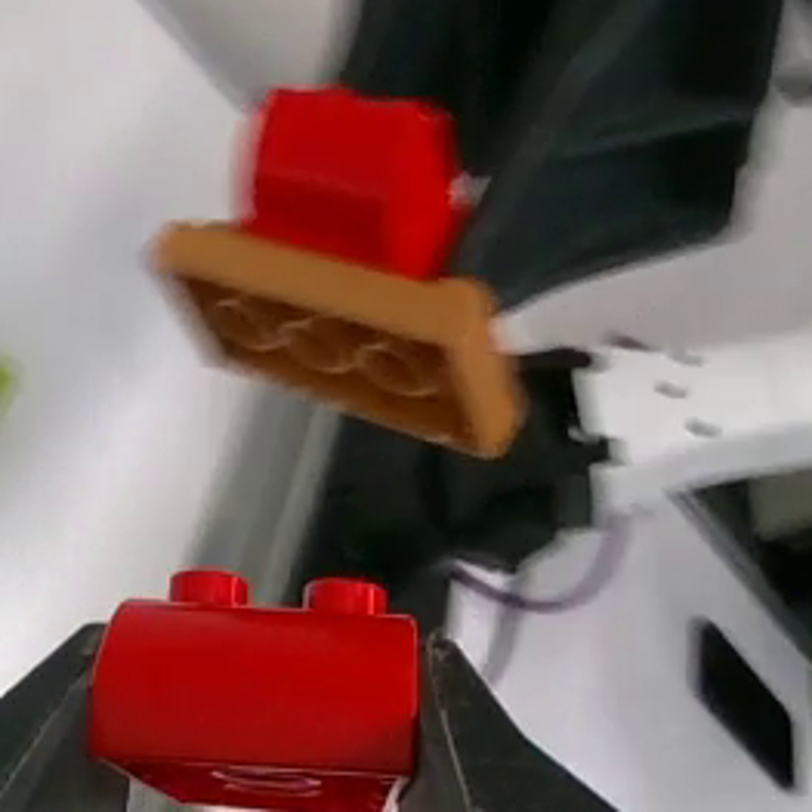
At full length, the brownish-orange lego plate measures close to 0.06 m.
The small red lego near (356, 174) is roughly 0.03 m across.
